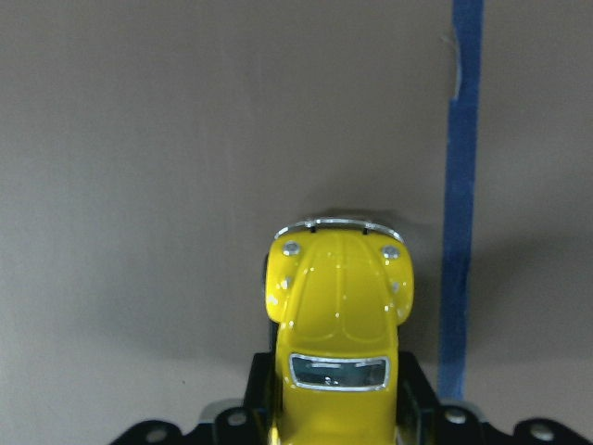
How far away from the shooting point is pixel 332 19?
0.141m

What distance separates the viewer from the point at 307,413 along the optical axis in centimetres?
12.3

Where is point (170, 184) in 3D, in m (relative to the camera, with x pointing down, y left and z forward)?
(-0.014, 0.046, 0.152)

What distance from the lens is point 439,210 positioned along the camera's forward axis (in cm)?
15.2

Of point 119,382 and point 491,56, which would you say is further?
point 119,382

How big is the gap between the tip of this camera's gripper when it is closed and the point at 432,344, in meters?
0.039

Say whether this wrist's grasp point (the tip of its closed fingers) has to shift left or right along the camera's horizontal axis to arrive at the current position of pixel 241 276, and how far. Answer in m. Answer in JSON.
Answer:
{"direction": "left", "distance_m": 0.034}

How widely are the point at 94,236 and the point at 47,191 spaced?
0.023 metres

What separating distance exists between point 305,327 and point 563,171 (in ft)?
0.341

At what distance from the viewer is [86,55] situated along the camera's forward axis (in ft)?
0.474

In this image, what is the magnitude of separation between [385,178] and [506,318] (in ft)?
0.227

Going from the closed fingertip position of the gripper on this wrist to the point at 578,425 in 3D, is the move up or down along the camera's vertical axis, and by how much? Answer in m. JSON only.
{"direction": "down", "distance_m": 0.021}

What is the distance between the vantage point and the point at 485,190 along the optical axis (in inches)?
5.90

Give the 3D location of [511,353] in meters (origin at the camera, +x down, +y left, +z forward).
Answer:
(0.049, -0.080, 0.161)

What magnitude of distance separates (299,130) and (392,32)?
1.72 inches

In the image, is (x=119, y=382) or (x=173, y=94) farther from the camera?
(x=119, y=382)

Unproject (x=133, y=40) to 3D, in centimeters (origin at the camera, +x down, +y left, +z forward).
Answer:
(-6.1, 5.5, 14.3)

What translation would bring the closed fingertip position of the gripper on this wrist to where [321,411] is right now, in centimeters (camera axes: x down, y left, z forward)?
(-0.4, 0.6, -3.8)

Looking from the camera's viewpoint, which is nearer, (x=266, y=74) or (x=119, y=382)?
(x=266, y=74)

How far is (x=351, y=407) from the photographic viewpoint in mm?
123

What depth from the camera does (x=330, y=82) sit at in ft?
0.474

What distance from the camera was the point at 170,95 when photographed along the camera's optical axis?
0.480 feet

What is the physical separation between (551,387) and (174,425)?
0.457 ft

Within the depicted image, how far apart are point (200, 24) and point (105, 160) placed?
0.187ft

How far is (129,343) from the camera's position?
0.164 m
